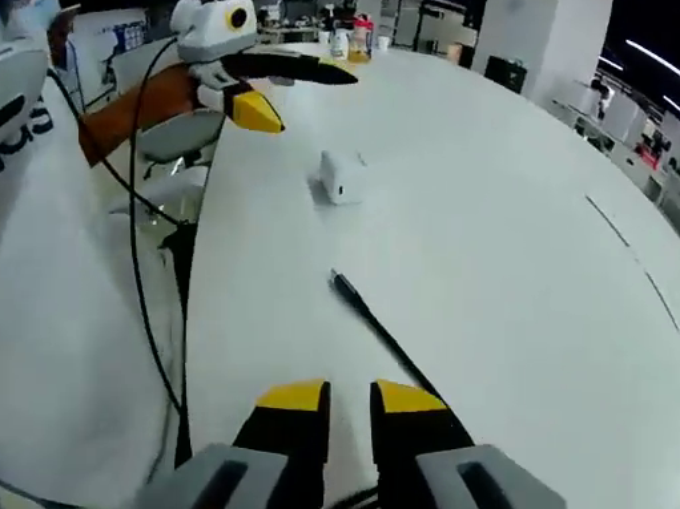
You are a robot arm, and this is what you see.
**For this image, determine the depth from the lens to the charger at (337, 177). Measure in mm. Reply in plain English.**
Roughly 230 millimetres.

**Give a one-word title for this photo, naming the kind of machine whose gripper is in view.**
Robot

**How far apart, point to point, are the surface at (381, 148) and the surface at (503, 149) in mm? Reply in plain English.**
I'd say 246 millimetres.

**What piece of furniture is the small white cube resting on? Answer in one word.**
table

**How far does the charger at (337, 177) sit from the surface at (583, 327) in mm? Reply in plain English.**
Around 261 millimetres, point to point.

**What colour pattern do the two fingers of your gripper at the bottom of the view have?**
black with yellow tips

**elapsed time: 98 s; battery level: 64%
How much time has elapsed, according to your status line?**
98 s

